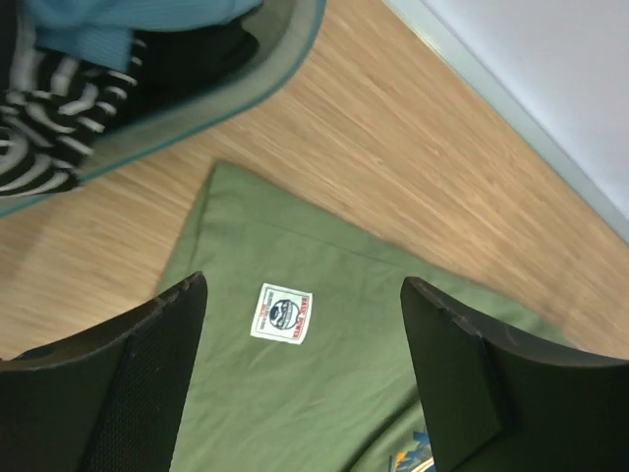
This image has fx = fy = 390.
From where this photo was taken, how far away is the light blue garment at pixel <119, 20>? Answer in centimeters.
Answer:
About 13.5 cm
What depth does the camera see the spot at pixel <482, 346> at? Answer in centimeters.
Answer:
About 8.3 cm
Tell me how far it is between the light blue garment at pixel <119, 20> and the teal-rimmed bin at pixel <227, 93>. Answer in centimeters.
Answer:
About 5.3 cm
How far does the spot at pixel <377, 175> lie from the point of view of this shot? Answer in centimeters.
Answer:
About 31.0 cm
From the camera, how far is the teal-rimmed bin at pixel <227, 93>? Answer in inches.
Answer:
About 7.0 in
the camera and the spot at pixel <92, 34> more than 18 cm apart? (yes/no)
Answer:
No
